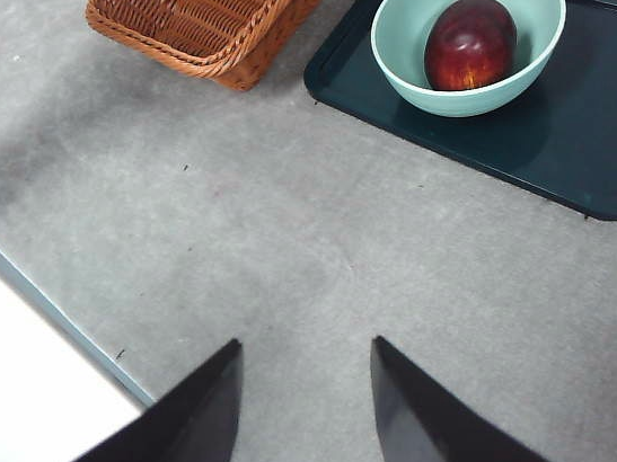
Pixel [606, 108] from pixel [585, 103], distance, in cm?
It's about 1.3 cm.
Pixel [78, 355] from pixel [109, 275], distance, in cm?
It's about 6.5 cm.
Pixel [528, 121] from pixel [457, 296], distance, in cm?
It's about 13.3 cm.
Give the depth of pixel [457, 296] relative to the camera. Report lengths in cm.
I'd say 31.8 cm.
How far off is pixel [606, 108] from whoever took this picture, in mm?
335 mm or so.
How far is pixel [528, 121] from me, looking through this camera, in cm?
Looks like 34.9 cm.
